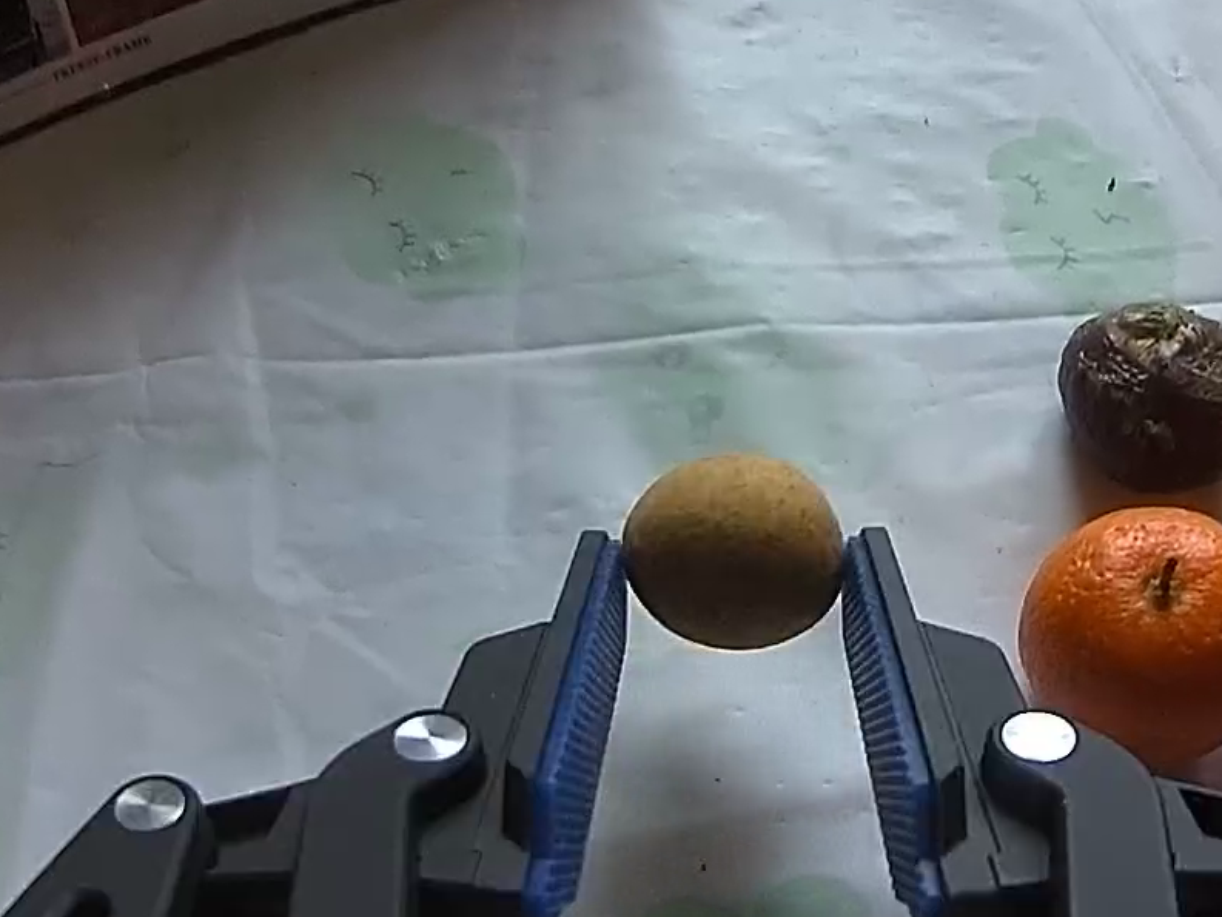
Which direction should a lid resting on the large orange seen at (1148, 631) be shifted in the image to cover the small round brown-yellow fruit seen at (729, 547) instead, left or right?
Left

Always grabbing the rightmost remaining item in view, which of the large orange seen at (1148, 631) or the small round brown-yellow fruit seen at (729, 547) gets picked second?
The small round brown-yellow fruit

